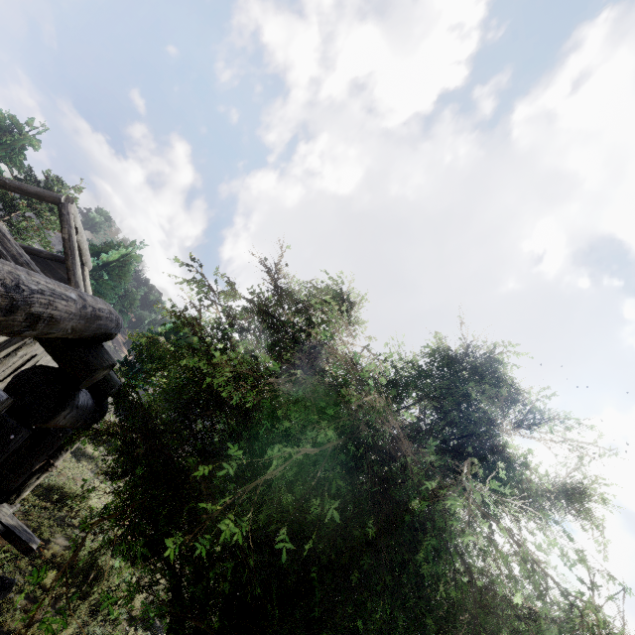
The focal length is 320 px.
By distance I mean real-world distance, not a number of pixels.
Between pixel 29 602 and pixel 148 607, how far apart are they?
29.0 feet

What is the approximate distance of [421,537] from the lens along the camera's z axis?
202cm

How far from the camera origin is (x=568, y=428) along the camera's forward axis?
3082 mm

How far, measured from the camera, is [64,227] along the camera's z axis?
457 inches

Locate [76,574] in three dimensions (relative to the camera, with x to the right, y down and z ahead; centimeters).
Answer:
(-678, 726, 895)

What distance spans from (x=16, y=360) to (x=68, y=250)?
6.36 meters

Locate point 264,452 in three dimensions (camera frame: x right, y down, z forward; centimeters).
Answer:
(-61, 154, 362)

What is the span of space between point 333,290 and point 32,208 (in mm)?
25042

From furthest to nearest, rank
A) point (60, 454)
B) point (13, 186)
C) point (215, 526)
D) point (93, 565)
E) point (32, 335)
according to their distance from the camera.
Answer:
point (13, 186), point (93, 565), point (60, 454), point (215, 526), point (32, 335)

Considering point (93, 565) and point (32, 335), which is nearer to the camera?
point (32, 335)

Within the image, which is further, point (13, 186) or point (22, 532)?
point (13, 186)

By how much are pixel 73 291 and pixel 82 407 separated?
7.91 feet

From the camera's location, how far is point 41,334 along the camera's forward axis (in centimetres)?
220

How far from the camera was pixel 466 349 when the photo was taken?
4.84 m

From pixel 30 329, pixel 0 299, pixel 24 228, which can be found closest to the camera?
pixel 0 299

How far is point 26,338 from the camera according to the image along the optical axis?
6.57 metres

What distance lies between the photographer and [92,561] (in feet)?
30.1

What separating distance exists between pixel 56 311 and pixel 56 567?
10.7 meters

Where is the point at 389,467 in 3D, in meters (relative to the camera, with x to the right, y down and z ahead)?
(0.56, 1.18, 2.48)

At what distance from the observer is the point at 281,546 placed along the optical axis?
1524 mm

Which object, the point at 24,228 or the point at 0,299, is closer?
the point at 0,299

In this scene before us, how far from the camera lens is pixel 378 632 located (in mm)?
2432

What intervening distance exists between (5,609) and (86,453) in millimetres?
11485
